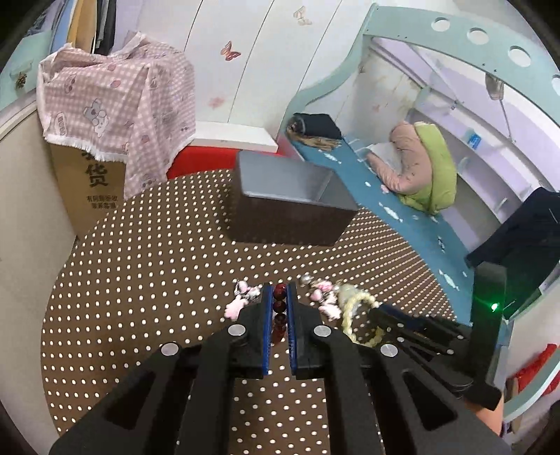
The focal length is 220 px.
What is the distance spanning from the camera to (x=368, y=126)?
159.7 cm

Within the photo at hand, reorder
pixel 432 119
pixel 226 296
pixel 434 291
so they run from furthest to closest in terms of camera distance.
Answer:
pixel 432 119, pixel 434 291, pixel 226 296

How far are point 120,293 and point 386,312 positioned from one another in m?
0.27

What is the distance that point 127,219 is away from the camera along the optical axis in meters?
0.21

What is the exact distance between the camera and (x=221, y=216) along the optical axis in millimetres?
261

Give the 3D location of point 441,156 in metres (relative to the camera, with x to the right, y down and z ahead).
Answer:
(1.095, -0.531, 1.101)

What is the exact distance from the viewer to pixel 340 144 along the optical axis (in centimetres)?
153.4

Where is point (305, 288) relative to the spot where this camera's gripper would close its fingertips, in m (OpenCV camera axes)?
(0.027, 0.024, 0.098)

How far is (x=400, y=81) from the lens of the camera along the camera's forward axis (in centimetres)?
128.1

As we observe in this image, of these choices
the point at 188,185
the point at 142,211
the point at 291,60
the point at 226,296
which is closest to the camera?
the point at 226,296

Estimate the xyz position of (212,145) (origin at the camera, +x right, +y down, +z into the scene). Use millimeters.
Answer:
(-372, -488, 1079)

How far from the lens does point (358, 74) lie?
120.2 centimetres

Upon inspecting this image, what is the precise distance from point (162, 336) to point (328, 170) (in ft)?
0.94

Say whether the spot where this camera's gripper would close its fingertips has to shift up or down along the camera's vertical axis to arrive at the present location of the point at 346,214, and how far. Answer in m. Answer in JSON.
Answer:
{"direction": "up", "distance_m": 0.058}

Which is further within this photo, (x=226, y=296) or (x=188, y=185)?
(x=188, y=185)

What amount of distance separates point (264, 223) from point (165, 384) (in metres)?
0.19

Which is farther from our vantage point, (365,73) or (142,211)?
(365,73)

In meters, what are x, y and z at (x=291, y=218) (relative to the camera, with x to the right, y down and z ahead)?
(0.011, -0.017, 0.230)

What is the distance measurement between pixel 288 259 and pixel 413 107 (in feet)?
7.03

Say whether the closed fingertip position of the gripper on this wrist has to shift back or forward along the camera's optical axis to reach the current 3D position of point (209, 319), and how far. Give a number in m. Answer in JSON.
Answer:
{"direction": "forward", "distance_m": 0.042}

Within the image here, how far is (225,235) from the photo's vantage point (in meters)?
0.24

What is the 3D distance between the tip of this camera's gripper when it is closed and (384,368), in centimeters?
8.6

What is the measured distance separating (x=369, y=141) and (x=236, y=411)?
2.06 metres

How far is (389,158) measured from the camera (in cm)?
131.7

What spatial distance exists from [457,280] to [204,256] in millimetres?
1275

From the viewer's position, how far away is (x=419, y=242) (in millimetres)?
979

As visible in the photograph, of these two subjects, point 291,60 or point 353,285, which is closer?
point 353,285
